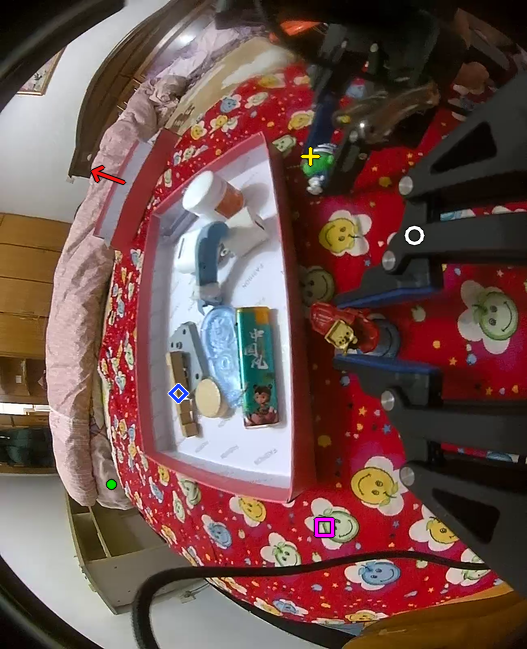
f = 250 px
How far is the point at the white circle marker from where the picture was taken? The camera's distance to the point at the white circle marker comes out to 64 millimetres.
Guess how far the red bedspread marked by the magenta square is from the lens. In camera coordinates, the red bedspread marked by the magenta square has a depth of 129 millimetres.
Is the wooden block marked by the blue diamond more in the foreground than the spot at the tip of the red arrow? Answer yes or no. yes
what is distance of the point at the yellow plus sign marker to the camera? The distance between the lens and the point at the yellow plus sign marker is 155 millimetres.
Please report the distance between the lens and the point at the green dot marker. The depth of the point at the green dot marker is 530 millimetres.
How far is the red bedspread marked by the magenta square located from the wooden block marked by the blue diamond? Going straight from the red bedspread marked by the magenta square to the wooden block marked by the blue diamond covers 157 millimetres.
